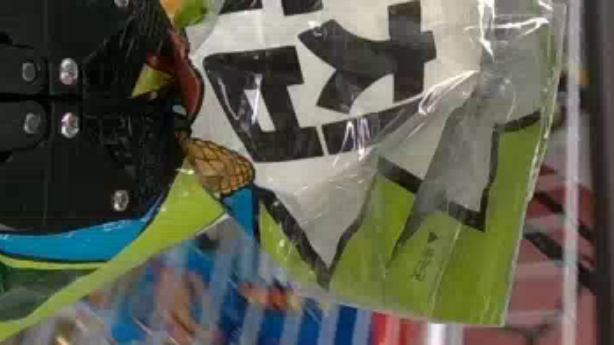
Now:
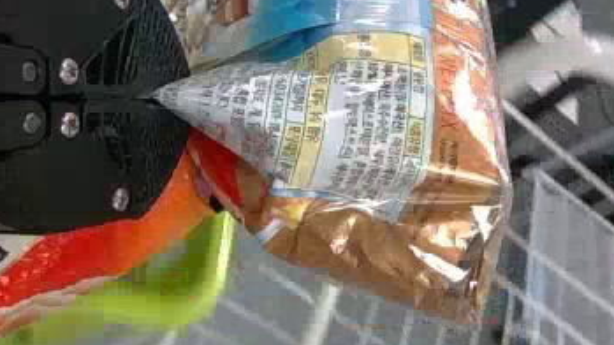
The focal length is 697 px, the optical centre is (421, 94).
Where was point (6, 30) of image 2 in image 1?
on the gripper
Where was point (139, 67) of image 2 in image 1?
moved
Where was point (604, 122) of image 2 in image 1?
out of view
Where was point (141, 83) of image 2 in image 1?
moved
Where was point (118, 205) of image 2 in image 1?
on the gripper
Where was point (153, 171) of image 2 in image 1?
on the gripper
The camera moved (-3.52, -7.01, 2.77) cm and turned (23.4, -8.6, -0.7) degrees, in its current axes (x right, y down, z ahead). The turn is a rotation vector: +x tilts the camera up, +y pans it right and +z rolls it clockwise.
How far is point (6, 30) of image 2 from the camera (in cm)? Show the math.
In image 1: it moves with the camera, so can't triangulate
Depth by eye ≈ 11.8 cm
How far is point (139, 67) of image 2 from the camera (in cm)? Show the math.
In image 1: it moved, so can't triangulate
Depth by eye ≈ 15.7 cm
